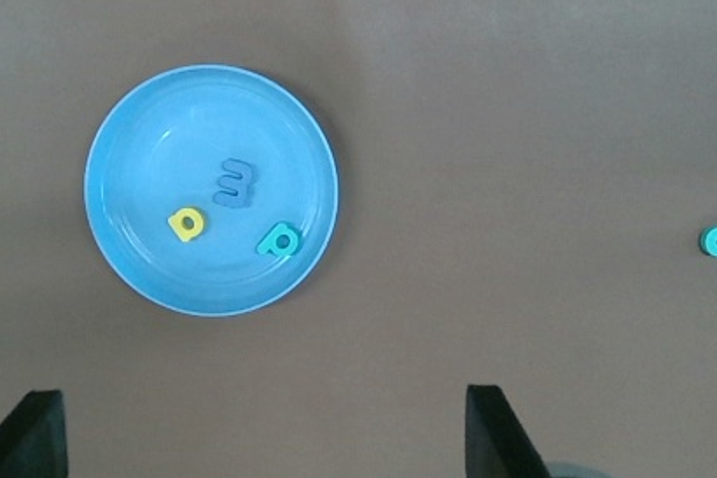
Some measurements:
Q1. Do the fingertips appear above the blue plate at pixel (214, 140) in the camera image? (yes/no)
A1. No.

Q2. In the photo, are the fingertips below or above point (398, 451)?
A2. Above.

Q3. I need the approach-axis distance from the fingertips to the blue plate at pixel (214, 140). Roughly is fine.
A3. 38 centimeters.

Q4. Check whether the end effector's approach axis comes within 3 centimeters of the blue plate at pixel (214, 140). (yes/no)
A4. No.

